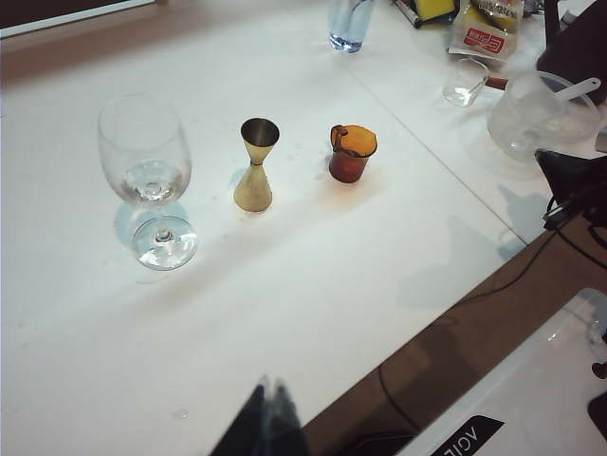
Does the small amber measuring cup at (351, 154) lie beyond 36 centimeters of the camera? Yes.
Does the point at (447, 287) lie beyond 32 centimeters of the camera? Yes.
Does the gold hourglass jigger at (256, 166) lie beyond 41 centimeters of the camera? Yes.
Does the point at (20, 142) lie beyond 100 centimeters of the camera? No.
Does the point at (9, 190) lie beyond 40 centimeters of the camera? Yes.
